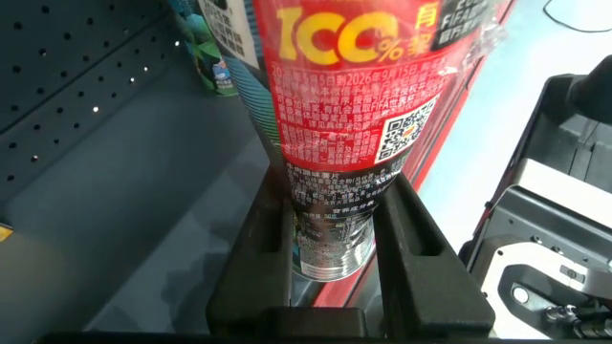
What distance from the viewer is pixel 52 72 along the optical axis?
284 mm

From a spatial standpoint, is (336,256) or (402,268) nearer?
(402,268)

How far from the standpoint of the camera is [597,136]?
450mm

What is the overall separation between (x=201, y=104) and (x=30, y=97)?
0.482ft

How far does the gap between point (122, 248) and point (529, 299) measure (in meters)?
0.44

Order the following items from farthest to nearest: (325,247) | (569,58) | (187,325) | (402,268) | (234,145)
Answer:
(569,58), (234,145), (187,325), (325,247), (402,268)

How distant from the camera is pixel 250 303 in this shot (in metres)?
0.07

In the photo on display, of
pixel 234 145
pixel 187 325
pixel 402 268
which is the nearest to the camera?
pixel 402 268

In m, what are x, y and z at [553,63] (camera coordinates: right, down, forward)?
(1.266, -0.574, 1.586)

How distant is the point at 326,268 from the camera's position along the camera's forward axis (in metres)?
0.12

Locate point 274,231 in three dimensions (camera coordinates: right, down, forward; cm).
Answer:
(-0.8, 1.5, 8.7)

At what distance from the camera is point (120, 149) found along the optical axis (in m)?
0.32

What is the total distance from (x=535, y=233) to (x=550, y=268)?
0.160ft

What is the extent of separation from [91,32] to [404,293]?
35.9 cm

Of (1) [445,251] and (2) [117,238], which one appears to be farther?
(2) [117,238]

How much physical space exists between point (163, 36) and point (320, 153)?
14.70 inches

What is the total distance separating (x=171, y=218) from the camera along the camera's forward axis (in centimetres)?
27.6

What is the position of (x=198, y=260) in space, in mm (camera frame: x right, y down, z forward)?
(-87, 69, 256)

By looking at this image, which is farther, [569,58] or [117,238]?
[569,58]

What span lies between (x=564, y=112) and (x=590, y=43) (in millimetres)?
1725

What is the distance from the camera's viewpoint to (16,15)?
248 mm

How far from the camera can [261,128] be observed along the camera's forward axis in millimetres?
72

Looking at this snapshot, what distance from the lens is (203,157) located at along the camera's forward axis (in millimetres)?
309
